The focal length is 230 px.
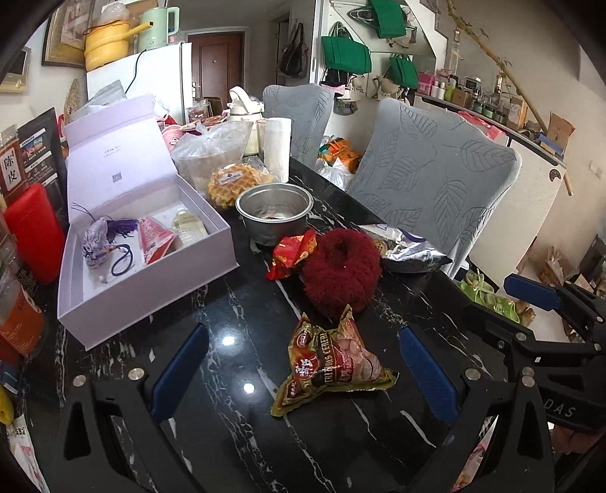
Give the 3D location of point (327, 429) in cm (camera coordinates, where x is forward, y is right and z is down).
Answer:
(14.5, 2.0, 13.6)

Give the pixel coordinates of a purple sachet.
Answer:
[97, 243]

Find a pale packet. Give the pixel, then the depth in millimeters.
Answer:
[189,224], 298 millimeters

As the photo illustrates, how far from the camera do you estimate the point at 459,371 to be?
0.06 m

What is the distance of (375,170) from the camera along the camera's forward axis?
1.992ft

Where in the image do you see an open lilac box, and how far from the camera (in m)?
(152, 288), 0.199 m

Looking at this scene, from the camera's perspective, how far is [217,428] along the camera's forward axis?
0.454 ft

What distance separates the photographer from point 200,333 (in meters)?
0.10

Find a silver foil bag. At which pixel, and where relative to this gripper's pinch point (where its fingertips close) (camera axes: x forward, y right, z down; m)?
[407,248], offset (0.122, 0.124, -0.044)

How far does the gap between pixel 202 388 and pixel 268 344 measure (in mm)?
74

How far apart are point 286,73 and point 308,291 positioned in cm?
233.3

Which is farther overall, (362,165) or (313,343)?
(362,165)

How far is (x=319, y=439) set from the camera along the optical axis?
13.9 centimetres

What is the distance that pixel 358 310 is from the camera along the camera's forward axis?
8.64 inches

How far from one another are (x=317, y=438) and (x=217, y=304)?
6.42 inches

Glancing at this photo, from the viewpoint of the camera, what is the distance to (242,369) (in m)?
0.18

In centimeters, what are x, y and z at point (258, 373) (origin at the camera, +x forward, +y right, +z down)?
(17.9, -3.7, 10.0)

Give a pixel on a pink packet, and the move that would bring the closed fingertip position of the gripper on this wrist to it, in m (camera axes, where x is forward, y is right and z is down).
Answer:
[153, 241], offset (0.140, -0.200, -0.055)

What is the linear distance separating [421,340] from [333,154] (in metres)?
2.06

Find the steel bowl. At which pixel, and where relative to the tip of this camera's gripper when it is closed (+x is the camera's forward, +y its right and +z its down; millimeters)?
(275,212), offset (208, -39, -99)

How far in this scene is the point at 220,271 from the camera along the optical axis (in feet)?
0.84

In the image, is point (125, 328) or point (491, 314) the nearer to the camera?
point (491, 314)

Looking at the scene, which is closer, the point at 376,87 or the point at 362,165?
the point at 362,165
